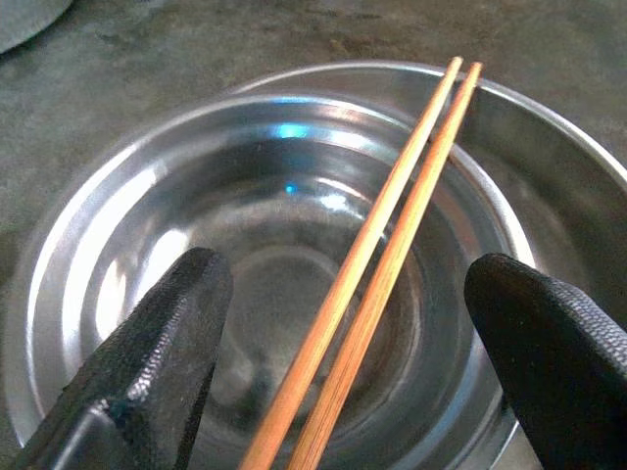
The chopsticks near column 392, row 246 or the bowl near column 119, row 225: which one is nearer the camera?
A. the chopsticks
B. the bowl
A
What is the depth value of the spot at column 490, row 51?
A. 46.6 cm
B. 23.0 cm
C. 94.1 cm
B
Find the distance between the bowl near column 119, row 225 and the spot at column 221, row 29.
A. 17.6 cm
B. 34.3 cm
A
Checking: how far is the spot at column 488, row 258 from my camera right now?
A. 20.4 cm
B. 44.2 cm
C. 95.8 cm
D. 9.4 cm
D
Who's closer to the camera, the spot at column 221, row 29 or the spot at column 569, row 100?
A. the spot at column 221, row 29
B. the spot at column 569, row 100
B
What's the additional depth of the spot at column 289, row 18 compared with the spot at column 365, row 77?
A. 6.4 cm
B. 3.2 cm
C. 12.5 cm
A
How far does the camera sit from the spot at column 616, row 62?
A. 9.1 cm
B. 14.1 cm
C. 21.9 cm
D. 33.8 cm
C
